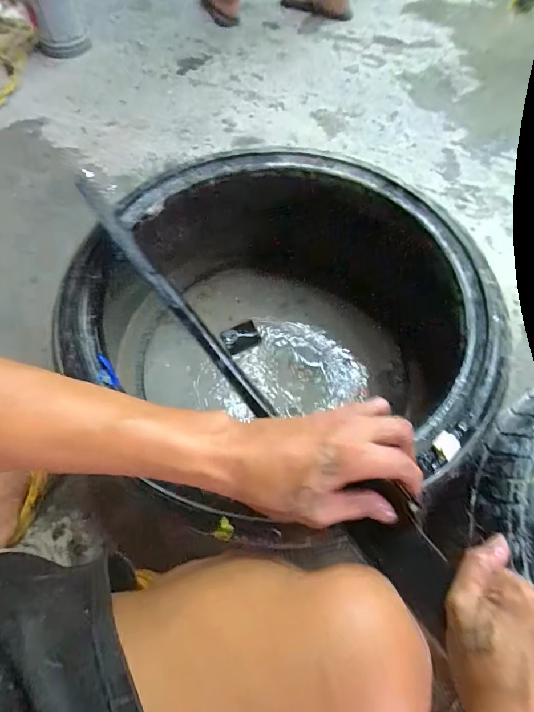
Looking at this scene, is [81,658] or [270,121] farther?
[270,121]

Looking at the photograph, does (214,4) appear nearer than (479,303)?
No

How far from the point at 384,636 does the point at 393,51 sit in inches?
67.58

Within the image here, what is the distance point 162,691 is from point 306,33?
1.81 meters

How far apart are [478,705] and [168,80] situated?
153.9 cm

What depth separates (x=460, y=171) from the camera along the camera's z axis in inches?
41.00

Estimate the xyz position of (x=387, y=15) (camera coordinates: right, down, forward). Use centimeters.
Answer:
(46.1, -130.9, 145.7)

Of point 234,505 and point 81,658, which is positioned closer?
point 81,658

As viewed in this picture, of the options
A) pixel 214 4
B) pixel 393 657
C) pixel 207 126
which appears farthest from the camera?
pixel 214 4

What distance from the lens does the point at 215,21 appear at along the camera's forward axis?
4.688 feet

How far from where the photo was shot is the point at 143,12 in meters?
1.44

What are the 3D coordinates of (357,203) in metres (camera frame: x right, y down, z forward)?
(0.167, -0.281, 0.701)

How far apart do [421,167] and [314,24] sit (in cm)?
80.1

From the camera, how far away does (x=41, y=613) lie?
0.29 meters

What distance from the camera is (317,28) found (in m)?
1.37

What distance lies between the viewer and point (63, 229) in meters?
0.91

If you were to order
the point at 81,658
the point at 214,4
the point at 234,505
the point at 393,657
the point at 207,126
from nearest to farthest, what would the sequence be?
the point at 393,657
the point at 81,658
the point at 234,505
the point at 207,126
the point at 214,4

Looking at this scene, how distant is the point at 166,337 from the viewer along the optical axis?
0.76m

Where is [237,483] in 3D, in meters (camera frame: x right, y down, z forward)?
(-0.019, 0.084, 0.249)

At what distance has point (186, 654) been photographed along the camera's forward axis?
8.78 inches

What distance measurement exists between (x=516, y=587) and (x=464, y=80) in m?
1.55

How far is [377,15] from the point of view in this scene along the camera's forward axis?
1.47 meters

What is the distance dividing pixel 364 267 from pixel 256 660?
0.70 metres
